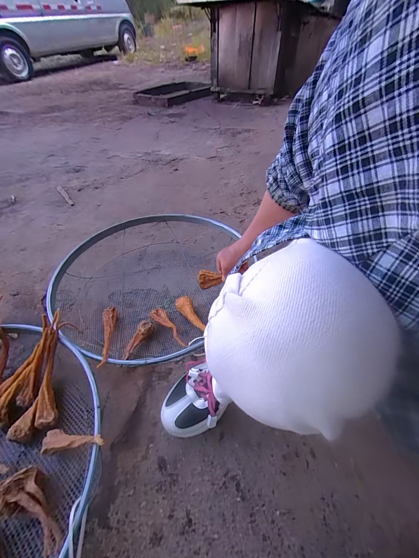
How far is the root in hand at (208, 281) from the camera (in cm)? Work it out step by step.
Edges: (197, 279), (222, 280)
Actual size: about 6.4 cm
Size in the image = sqrt((222 - 197)^2 + (280 - 279)^2) = 25 px
Focal length: about 240 px
Distance from the camera = focal length * actual size / size in the image = 240 * 6.4 / 25 = 61.4 cm
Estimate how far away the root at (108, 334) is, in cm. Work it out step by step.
Edges: (109, 307), (105, 363)
Actual size: about 12.1 cm
Size in the image = sqrt((109 - 105)^2 + (363 - 307)^2) = 56 px
Distance from the camera = focal length * actual size / size in the image = 240 * 12.1 / 56 = 51.9 cm
